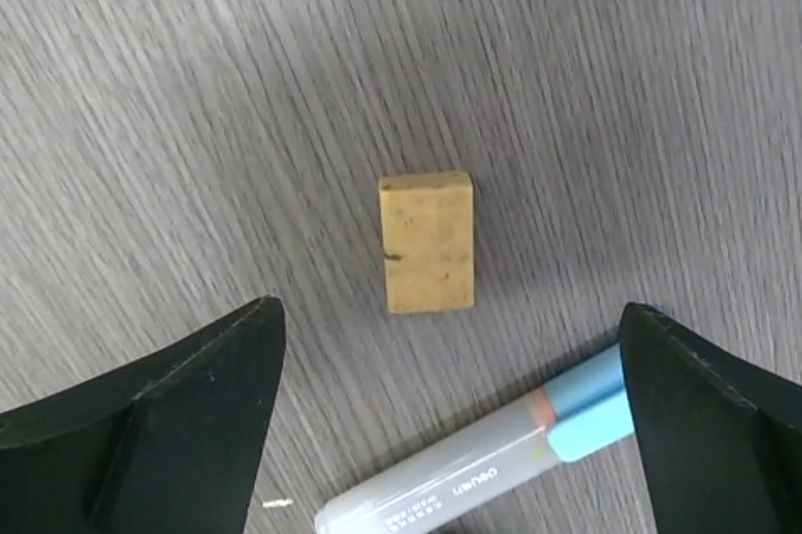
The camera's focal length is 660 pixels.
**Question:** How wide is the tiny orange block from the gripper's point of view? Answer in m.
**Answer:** around 0.022 meters

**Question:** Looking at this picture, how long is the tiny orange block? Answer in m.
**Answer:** around 0.034 meters

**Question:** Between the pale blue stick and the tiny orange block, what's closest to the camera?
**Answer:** the tiny orange block

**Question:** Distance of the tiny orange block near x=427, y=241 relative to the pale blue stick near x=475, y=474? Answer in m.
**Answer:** around 0.072 meters

